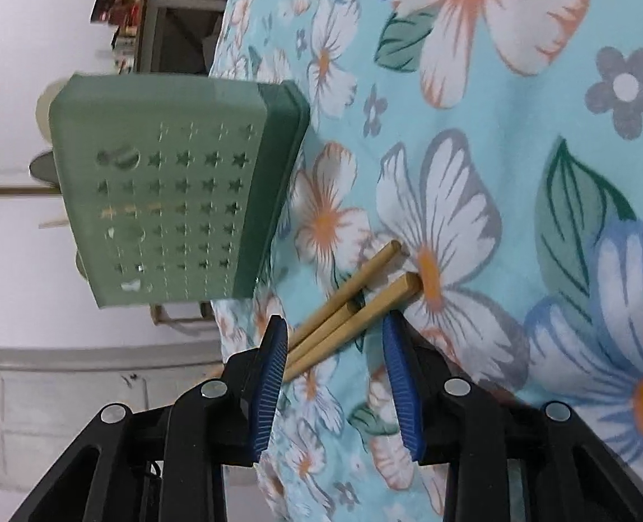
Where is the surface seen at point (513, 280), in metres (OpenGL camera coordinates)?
(0.044, -0.005, -0.070)

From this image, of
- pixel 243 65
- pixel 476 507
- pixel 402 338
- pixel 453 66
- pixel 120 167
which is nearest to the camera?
pixel 476 507

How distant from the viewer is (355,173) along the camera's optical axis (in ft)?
0.425

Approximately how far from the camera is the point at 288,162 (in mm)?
197

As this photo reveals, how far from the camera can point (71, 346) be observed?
1.573 meters

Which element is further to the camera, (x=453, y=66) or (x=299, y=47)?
(x=299, y=47)

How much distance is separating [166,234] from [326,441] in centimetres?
16.2

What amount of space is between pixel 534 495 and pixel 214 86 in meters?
0.222

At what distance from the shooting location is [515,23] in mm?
56

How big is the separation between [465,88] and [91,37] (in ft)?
8.678

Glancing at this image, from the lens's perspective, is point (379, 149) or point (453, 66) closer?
point (453, 66)

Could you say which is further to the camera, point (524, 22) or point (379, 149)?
point (379, 149)

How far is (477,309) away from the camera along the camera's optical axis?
8.1cm

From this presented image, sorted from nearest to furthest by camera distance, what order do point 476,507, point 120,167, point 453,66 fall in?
point 476,507 → point 453,66 → point 120,167

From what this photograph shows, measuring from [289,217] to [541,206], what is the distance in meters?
0.141

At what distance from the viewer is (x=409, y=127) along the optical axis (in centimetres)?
9.7

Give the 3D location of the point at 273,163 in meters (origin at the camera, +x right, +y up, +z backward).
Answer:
(-0.028, 0.057, -0.196)

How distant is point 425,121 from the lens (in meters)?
0.090

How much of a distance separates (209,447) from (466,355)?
0.068 m

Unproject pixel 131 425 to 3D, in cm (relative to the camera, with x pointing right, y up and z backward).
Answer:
(-4.7, -4.2, -7.0)

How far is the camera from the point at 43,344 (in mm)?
1494

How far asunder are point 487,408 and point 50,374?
7.963ft

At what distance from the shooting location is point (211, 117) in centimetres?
16.3
